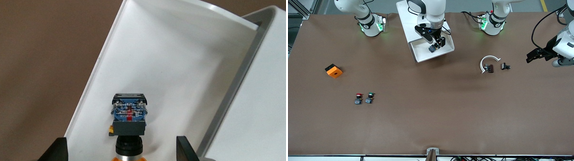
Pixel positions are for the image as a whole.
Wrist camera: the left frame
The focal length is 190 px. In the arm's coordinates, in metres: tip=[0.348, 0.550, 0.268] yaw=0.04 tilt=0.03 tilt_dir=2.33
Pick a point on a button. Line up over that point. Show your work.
Button: pixel (128, 122)
Going straight down, the gripper lands at: (124, 127)
Gap right in the picture ≈ 0.005 m
Gap up in the picture ≈ 0.005 m
Picture right, in the arm's axes = (cos(yaw), sin(yaw)) = (cos(0.04), sin(0.04)) = (0.999, 0.040)
Picture up, in the arm's axes = (-sin(yaw), cos(yaw)) = (-0.040, 0.999)
Move = gap right · picture right + gap up · picture up = 0.005 · (0.999, 0.040) + 0.005 · (-0.040, 0.999) = (0.005, 0.005) m
Goal = tip + move = (0.348, 0.550) + (0.005, 0.005) = (0.353, 0.555) m
Length of the move = √(0.005² + 0.005²) = 0.007 m
Lined up before moving (within 0.02 m)? 0.007 < 0.02, so yes
